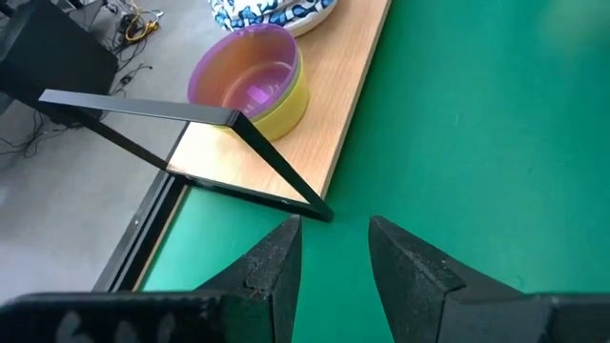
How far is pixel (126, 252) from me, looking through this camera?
approx. 37.1 cm
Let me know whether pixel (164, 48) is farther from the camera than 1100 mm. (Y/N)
Y
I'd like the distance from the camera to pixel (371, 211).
approx. 30.0 cm
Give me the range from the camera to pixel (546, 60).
approx. 30.2 cm
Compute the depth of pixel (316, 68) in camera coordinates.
approx. 34.6 cm
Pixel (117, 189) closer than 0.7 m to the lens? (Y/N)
N
